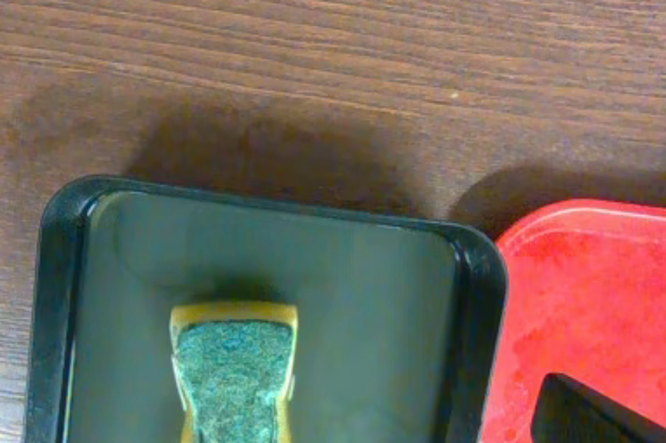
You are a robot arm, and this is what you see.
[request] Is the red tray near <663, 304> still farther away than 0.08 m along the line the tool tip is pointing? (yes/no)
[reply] yes
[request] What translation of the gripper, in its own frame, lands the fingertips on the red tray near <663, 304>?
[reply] right: 0.190 m / down: 0.084 m / forward: 0.147 m
